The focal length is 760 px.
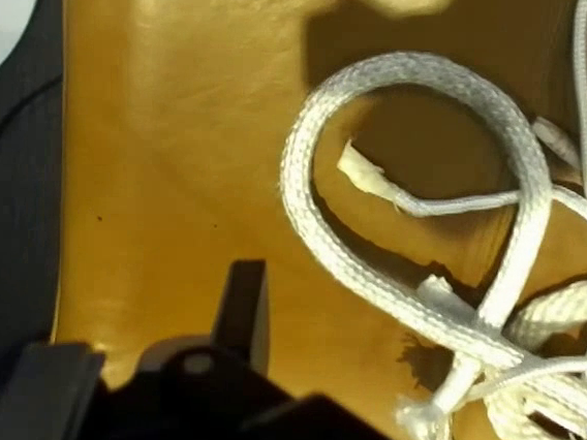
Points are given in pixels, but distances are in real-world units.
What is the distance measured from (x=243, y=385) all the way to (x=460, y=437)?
1.009 ft

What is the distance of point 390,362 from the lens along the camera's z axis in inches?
15.07

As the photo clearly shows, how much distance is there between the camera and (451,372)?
350 mm

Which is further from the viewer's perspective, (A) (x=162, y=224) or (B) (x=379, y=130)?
(A) (x=162, y=224)

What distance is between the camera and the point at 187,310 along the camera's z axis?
1.308 feet

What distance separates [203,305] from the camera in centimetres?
39.6

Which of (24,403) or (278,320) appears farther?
(278,320)

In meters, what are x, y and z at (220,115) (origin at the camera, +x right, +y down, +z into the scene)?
(-0.034, -0.049, 0.358)

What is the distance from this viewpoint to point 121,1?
347 millimetres

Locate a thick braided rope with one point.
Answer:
(404,67)

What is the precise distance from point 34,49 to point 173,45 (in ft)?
2.990

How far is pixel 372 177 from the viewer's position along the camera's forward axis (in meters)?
0.352

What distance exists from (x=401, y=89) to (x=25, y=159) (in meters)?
1.038

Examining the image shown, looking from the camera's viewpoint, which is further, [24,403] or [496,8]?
[496,8]

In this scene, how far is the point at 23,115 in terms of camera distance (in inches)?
48.22

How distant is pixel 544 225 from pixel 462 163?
0.149ft

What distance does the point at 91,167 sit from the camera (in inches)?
14.94

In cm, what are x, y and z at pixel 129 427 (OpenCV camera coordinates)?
(-2.3, 2.9, 10.8)

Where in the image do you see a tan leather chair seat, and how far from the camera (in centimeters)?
(177, 163), 37.0 centimeters
